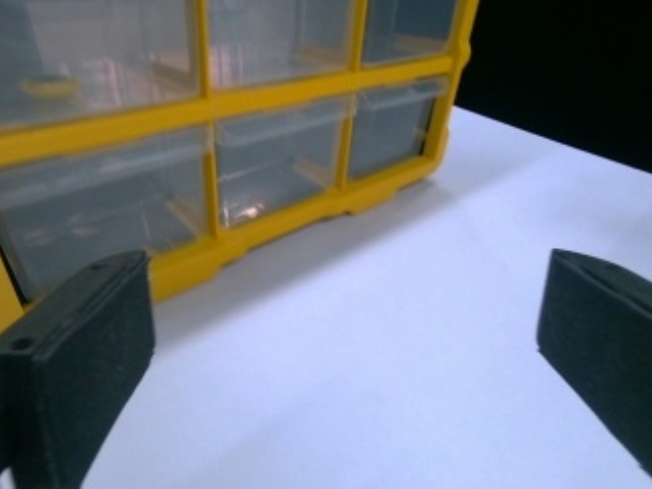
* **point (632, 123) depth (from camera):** 0.711 m
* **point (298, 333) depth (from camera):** 0.267 m
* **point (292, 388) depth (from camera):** 0.235 m
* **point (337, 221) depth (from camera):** 0.372 m
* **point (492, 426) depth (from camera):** 0.231 m
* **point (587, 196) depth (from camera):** 0.456 m
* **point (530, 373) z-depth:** 0.263 m
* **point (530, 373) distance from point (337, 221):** 0.181 m
